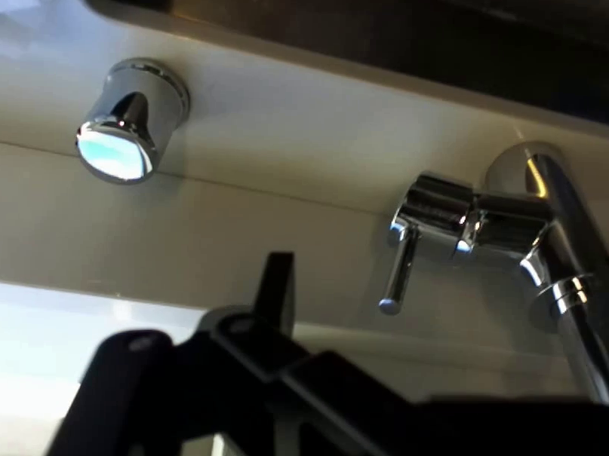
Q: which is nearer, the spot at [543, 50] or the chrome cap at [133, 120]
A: chrome cap at [133, 120]
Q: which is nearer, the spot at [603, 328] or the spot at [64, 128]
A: spot at [603, 328]
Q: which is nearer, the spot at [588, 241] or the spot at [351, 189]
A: spot at [588, 241]
